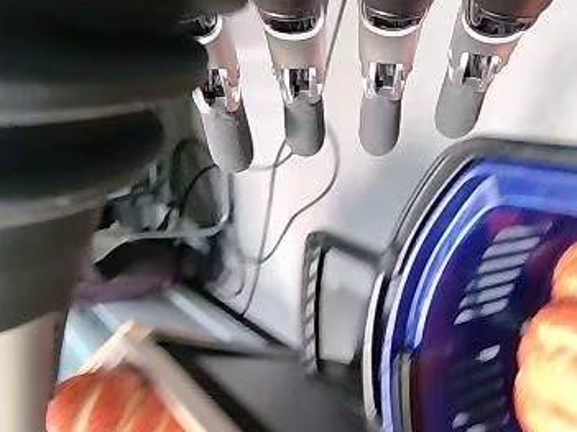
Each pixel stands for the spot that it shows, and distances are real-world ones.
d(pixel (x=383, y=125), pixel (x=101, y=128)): 131 millimeters
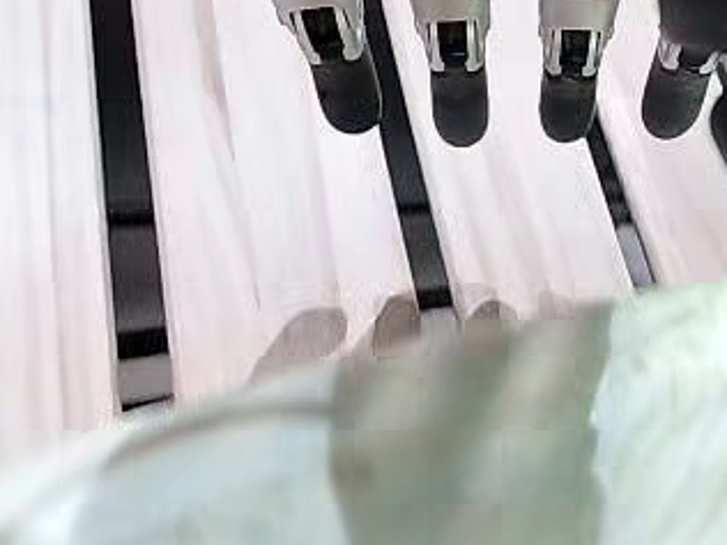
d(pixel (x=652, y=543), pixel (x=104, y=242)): 141 millimeters
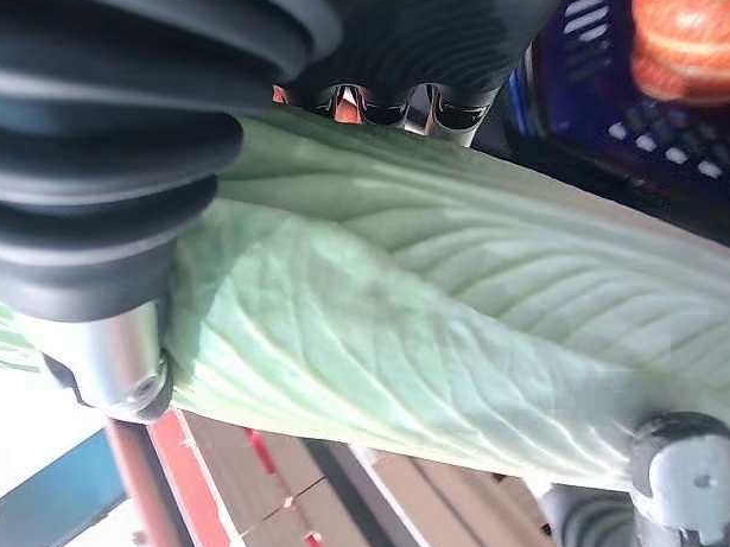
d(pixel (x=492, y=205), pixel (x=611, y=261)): 34 millimeters
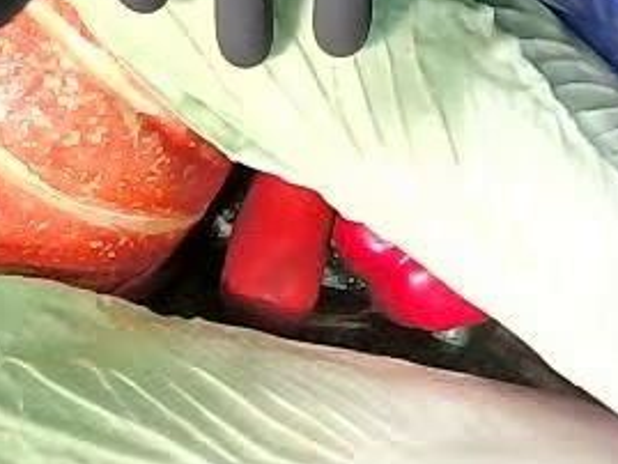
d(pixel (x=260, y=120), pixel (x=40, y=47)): 59 millimeters
